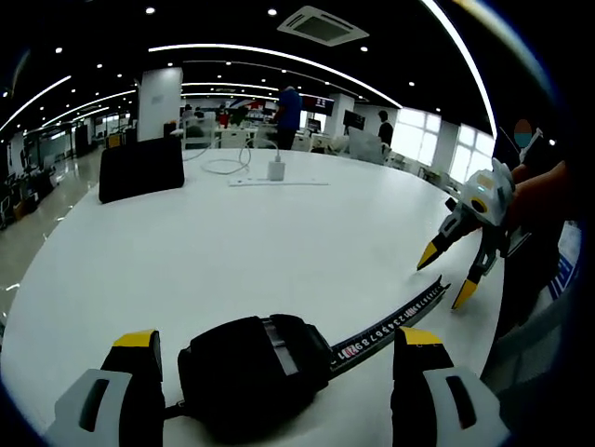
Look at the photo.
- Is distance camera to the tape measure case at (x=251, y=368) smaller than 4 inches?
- Yes.
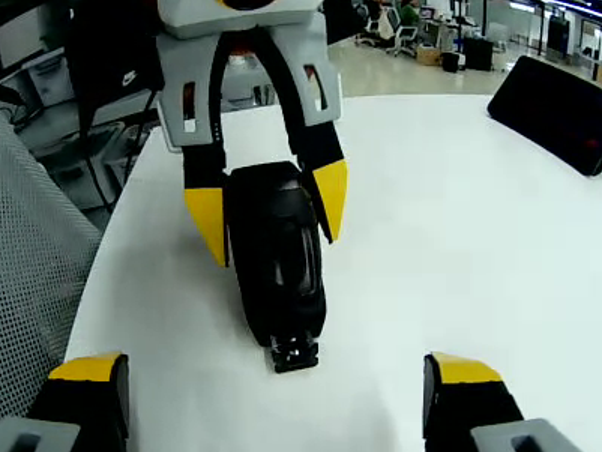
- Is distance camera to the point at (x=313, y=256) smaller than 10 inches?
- Yes.
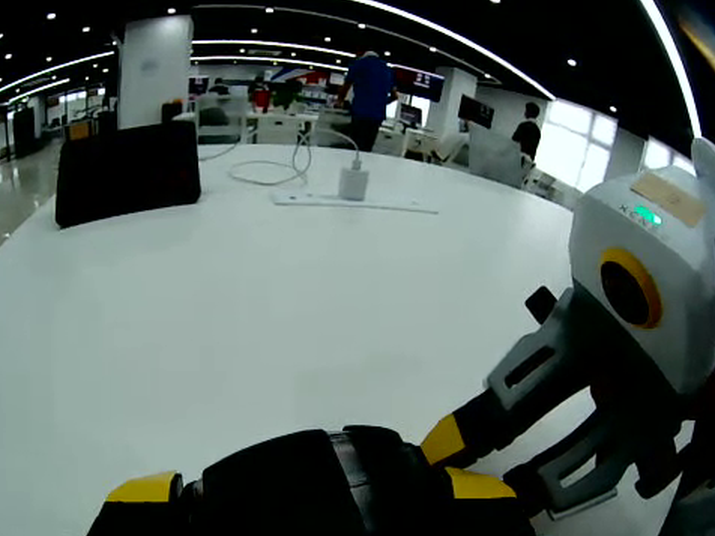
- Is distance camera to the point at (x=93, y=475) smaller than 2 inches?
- No.
